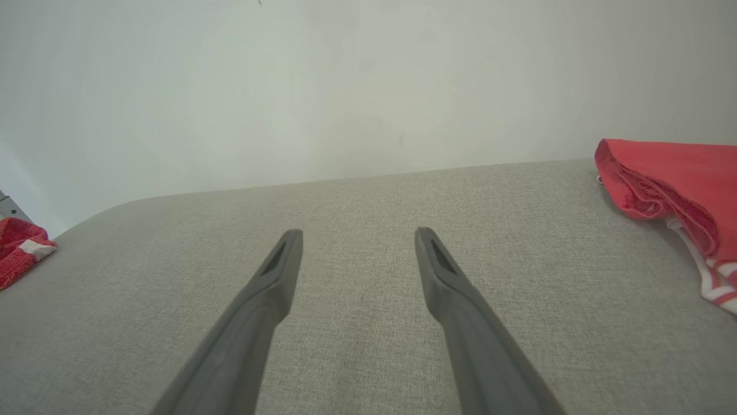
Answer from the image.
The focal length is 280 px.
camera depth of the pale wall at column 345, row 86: 463 mm
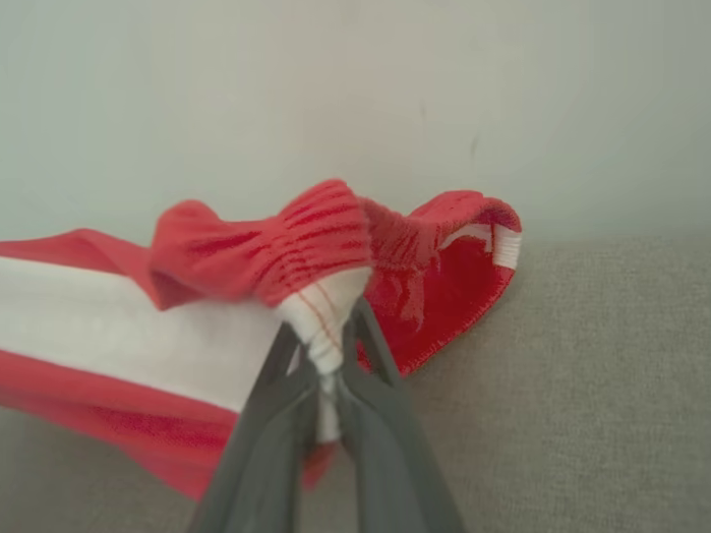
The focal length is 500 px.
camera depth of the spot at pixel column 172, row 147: 487 mm
